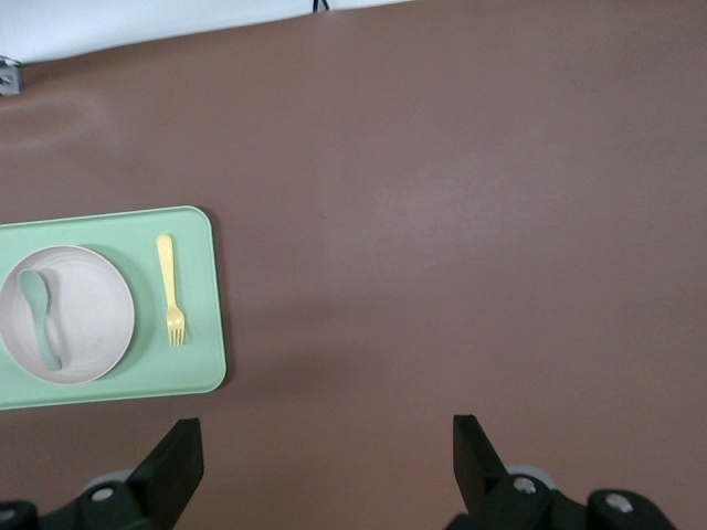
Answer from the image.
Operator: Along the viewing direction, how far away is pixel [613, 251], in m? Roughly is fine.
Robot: 0.59 metres
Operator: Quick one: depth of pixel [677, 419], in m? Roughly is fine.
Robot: 0.59 metres
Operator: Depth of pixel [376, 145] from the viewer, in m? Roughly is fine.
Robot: 0.59 metres
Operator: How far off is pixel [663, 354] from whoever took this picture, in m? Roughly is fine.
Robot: 0.59 metres
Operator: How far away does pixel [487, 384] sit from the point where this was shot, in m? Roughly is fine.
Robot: 0.60 metres
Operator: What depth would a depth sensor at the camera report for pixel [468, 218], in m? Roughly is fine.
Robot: 0.59 metres
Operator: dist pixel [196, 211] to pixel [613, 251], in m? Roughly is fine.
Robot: 0.58 metres
